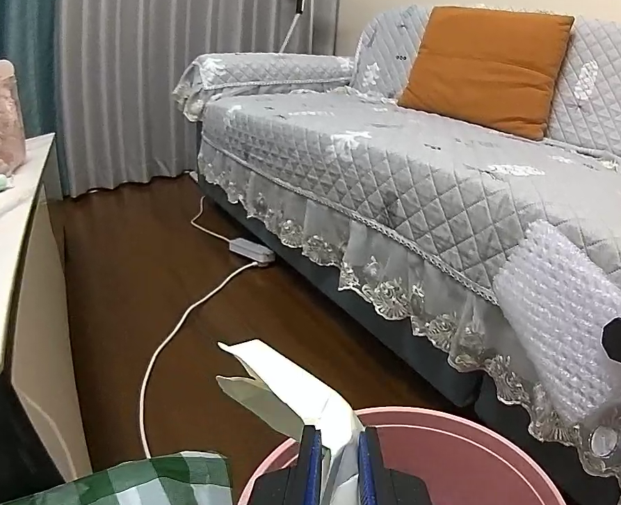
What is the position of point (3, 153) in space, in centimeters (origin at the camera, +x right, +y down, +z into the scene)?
(-52.9, -19.9, 59.2)

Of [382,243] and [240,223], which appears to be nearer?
[382,243]

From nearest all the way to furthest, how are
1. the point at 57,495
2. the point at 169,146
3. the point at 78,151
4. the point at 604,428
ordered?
1. the point at 57,495
2. the point at 604,428
3. the point at 78,151
4. the point at 169,146

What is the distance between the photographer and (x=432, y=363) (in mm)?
670

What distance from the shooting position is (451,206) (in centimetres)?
57.4

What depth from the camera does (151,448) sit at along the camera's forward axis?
23.90 inches

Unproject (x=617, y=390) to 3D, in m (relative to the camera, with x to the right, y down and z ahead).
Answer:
(0.140, 0.057, 0.151)

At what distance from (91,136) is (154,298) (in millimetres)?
1209

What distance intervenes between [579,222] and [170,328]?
2.684 ft

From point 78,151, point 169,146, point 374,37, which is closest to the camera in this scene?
point 374,37

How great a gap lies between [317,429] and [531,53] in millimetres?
1230

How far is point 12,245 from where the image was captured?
0.329m

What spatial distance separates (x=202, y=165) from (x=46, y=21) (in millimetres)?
1073

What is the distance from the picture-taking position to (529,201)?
0.480 metres

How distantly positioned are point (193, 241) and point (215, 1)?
51.26 inches

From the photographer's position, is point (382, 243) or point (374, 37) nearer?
point (382, 243)

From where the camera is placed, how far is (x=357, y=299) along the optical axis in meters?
0.826

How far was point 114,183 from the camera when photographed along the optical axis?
1.949m

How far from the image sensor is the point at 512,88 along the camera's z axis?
1.029 metres

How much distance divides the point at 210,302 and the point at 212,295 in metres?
0.032

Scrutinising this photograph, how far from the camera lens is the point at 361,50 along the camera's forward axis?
1.712 meters

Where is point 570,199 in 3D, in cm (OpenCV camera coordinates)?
(33.7, -8.3, 48.8)
